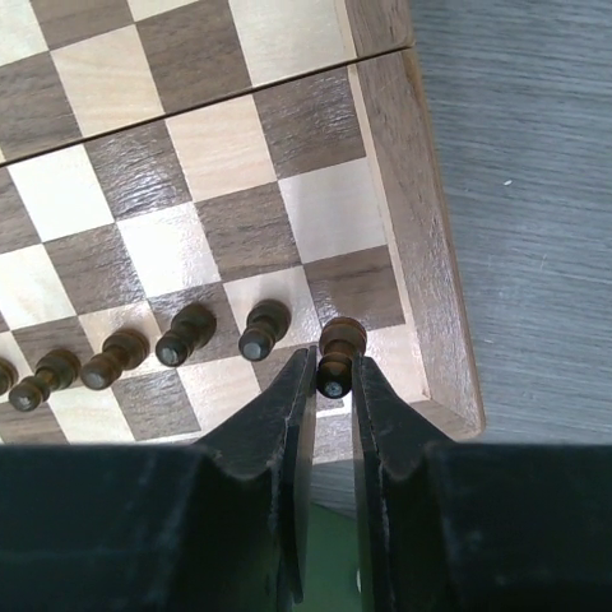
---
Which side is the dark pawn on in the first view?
Left.
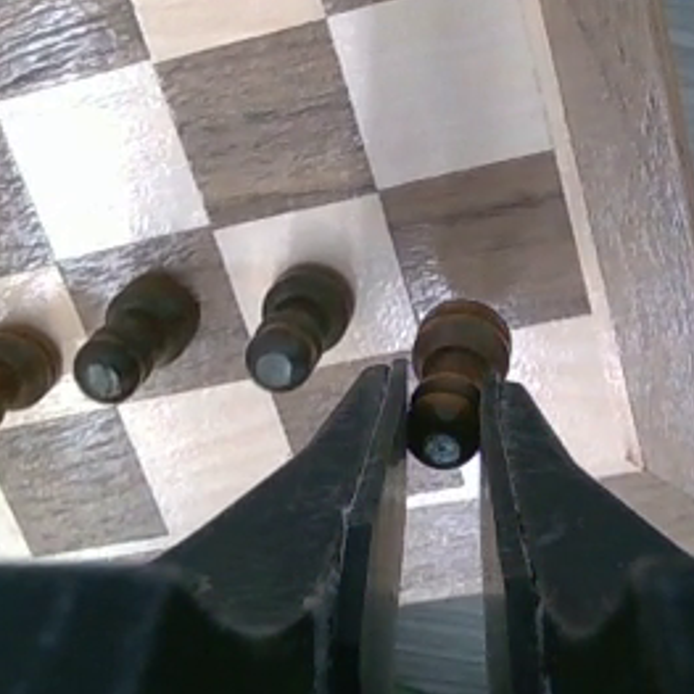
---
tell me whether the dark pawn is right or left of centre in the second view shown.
Left.
